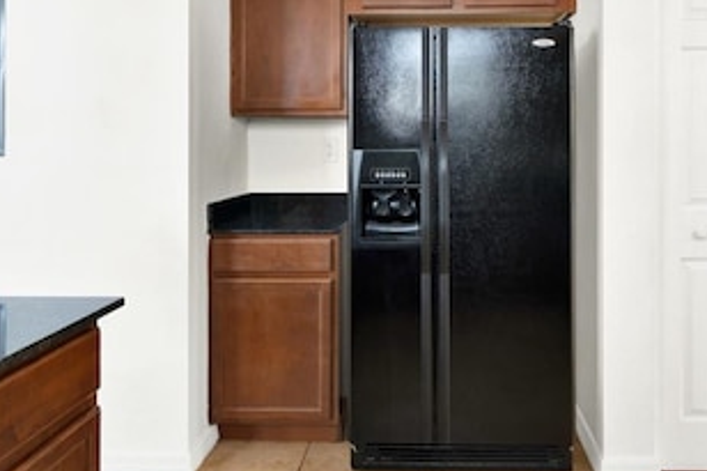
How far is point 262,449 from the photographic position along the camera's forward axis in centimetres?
330

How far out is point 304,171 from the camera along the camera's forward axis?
12.4 ft

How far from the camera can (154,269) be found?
9.78 feet

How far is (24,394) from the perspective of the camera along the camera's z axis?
1363mm

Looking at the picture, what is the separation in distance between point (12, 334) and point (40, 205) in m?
1.70

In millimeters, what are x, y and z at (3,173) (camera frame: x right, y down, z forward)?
(-1345, -254, 2977)

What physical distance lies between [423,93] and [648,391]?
4.65 feet

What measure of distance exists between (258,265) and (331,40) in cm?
108

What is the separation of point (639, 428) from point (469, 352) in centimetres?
69

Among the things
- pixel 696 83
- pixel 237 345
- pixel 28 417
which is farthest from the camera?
pixel 237 345

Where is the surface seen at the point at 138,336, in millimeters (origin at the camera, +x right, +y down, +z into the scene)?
(-819, 375, 3015)

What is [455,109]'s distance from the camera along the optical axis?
111 inches

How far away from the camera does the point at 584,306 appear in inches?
126

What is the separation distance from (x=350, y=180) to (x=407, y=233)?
0.31m

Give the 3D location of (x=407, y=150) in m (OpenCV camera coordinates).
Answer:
(0.22, -0.34, 2.88)

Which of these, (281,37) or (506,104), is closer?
(506,104)

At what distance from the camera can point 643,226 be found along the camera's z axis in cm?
272

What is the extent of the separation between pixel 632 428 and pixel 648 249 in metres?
0.68

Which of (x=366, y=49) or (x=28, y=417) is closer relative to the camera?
(x=28, y=417)

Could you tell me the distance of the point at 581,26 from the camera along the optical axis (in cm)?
307

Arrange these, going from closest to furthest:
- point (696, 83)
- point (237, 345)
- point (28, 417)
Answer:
1. point (28, 417)
2. point (696, 83)
3. point (237, 345)

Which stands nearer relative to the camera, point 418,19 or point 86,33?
point 86,33

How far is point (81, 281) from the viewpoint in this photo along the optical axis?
300cm
